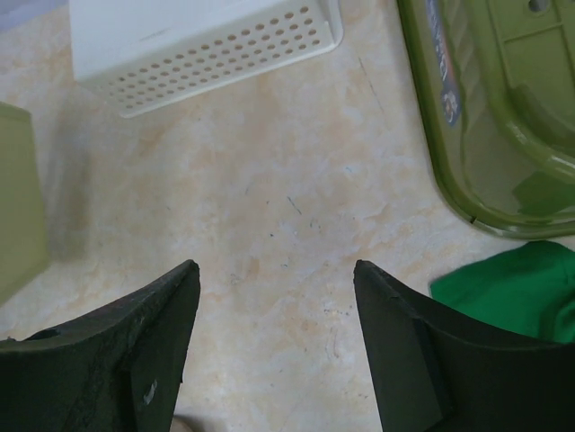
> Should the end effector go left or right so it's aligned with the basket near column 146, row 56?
left
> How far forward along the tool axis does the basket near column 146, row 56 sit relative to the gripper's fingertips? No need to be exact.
27 cm
